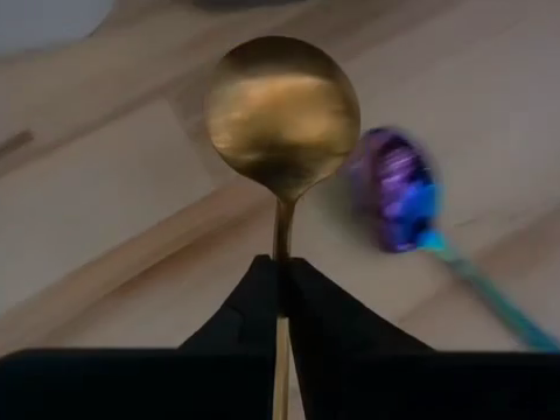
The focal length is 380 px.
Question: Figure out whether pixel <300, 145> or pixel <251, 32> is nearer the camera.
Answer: pixel <300, 145>

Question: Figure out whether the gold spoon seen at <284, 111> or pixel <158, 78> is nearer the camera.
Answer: gold spoon seen at <284, 111>

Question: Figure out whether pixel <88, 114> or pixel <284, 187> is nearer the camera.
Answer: pixel <284, 187>

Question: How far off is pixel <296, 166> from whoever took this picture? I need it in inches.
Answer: 3.7

